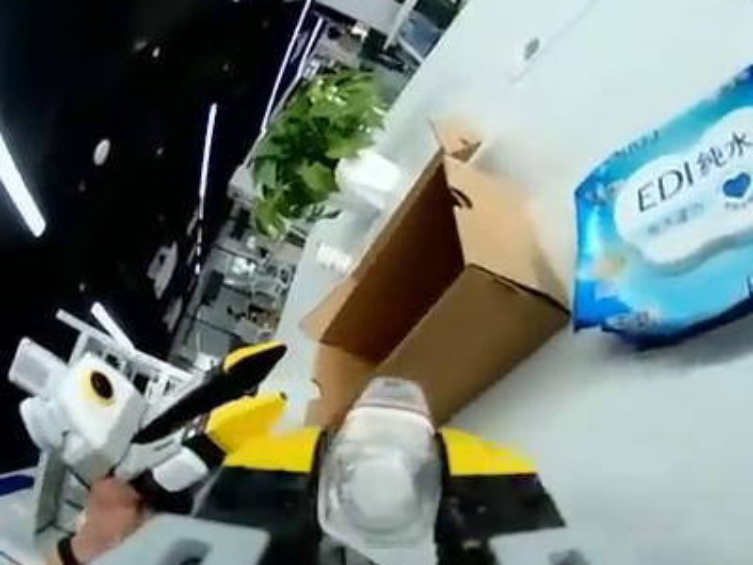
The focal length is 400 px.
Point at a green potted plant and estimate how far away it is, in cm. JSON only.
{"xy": [326, 125], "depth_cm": 72.8}
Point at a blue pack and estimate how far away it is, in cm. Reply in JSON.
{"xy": [706, 219], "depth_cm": 13.1}
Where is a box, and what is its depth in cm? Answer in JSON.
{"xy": [450, 298], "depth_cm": 23.2}
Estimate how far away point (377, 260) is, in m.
0.414
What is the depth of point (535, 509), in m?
0.061
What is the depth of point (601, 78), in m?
0.298
